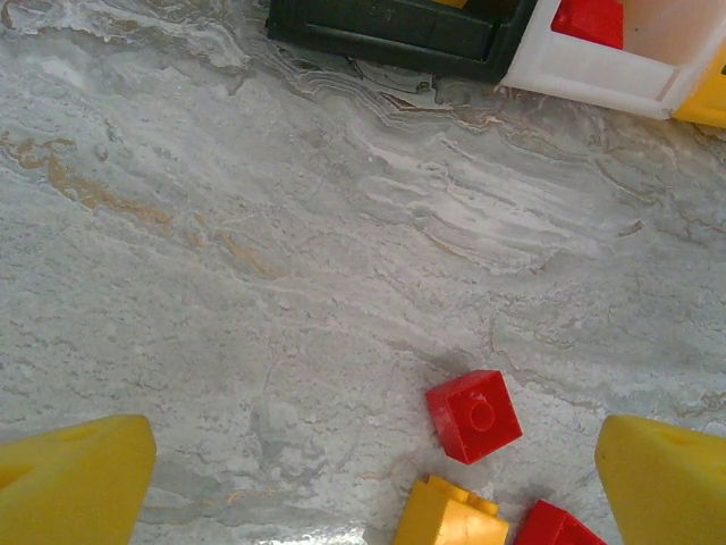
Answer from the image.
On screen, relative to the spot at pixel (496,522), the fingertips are higher.
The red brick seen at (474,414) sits 12.0 centimetres from the gripper's fingertips.
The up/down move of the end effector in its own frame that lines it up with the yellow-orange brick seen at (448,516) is 9.3 centimetres down.
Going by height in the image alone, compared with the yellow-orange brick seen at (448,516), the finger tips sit higher.
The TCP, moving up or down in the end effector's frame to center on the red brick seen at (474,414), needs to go 7.2 centimetres down.
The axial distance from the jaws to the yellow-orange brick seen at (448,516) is 5.0 centimetres.
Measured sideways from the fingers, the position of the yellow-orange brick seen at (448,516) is 3.0 centimetres right.
